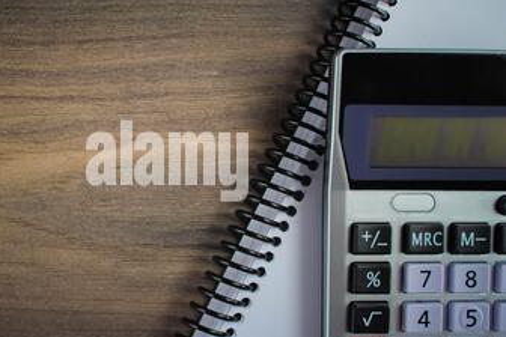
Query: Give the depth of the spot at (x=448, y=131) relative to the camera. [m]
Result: 0.374 m
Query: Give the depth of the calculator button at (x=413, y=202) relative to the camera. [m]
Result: 0.375 m
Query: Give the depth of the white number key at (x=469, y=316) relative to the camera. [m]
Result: 0.376 m
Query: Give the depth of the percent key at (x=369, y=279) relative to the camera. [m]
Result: 0.373 m
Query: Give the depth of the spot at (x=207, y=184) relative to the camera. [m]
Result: 0.418 m
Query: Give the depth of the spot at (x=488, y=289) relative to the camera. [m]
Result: 0.377 m
